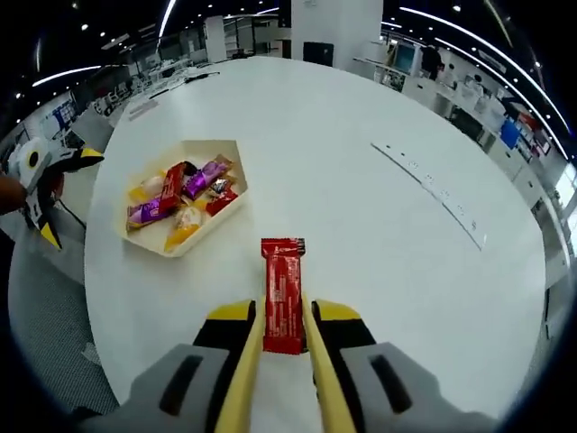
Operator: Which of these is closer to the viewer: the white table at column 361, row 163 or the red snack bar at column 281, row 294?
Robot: The red snack bar
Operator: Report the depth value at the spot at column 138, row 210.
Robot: 19.9 centimeters
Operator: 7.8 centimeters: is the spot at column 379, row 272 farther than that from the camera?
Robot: Yes
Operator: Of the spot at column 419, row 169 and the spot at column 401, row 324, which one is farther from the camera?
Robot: The spot at column 419, row 169
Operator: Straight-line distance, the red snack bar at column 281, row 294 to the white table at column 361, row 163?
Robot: 25.2 centimeters
